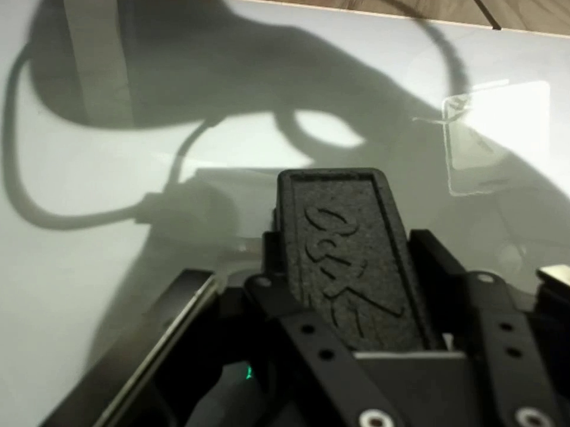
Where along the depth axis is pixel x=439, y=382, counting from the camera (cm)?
8.9
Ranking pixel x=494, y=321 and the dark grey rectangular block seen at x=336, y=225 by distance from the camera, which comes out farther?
dark grey rectangular block seen at x=336, y=225
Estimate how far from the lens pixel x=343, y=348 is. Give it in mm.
89
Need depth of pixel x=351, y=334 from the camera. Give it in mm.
136
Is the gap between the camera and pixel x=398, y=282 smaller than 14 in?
Yes.
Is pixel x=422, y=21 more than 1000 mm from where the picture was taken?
No.
